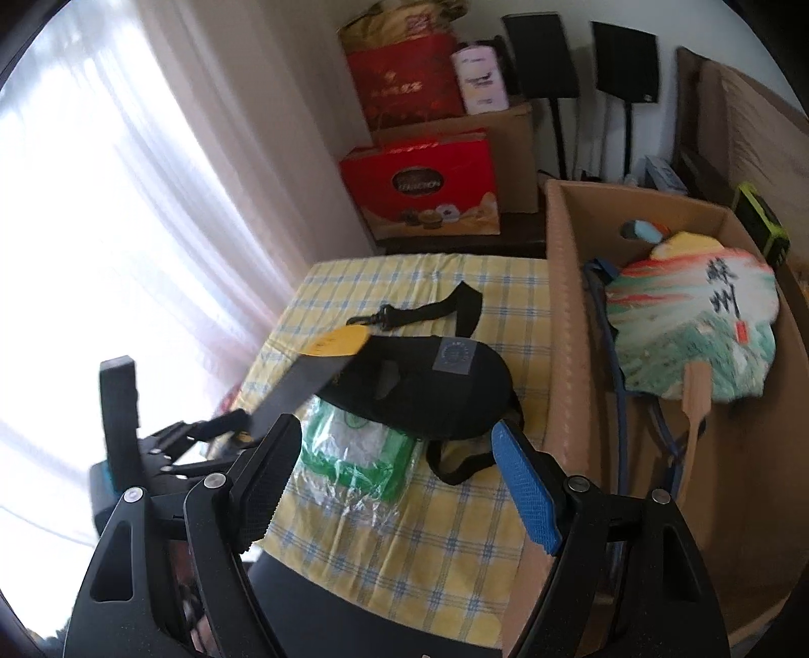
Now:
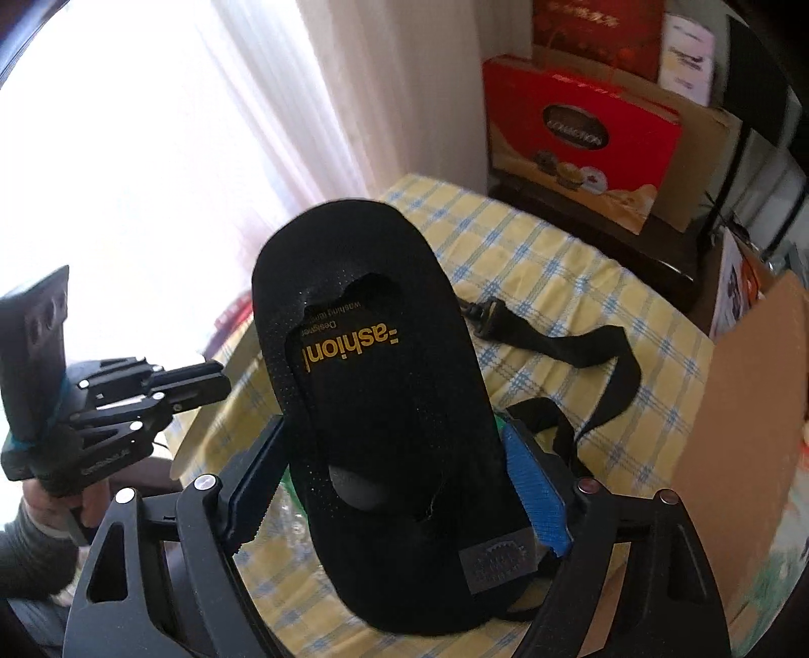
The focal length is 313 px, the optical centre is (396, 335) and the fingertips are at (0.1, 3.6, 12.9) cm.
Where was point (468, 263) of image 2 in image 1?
[366, 297]
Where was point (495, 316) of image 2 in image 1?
[388, 314]
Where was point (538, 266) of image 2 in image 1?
[407, 279]
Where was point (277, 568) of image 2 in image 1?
[316, 527]
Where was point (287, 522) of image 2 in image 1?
[311, 488]
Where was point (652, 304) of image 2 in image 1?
[487, 263]
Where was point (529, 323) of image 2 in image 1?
[410, 309]
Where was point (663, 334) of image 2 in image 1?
[502, 274]
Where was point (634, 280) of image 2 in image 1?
[470, 256]
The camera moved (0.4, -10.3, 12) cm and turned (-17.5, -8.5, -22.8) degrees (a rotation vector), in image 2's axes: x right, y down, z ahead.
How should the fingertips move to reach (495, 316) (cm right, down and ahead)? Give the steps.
Same point in image 1: (388, 314)
Lens distortion: small
Without the rotation = (388, 314) rotated by (17.5, 8.5, 22.8) degrees = (464, 223)
Shift in y = 223 - 316 = -93 px
Pixels from centre = 223 - 335 = -112 px
Depth = (focal length * move down - pixels from centre * move ahead) / shift = (313 * (-10.3) - (-112) * 12) / (-93) = (-3223.9 - (-1344)) / (-93) = -1879.9 / (-93) = 20.2 cm
Right of the camera: about 6.7 cm
Down from the camera: about -1.3 cm
From the fingertips = (right, down, depth) - fingertips = (6.7, -1.3, 20.2) - (0.1, 3.6, 12.9) = (6.6, -4.9, 7.3) cm
If I closed now, would that point be between the fingertips? no
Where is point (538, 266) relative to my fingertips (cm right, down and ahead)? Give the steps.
Same point in image 1: (407, 279)
Lens distortion: too large to triangulate
Estimated depth: about 22.3 cm
Right of the camera: about 11.2 cm
Down from the camera: about -5.4 cm
From the fingertips = (right, down, depth) - fingertips = (11.2, -5.4, 22.3) - (0.1, 3.6, 12.9) = (11.1, -9.0, 9.4) cm
If I closed now, would that point be between the fingertips? no
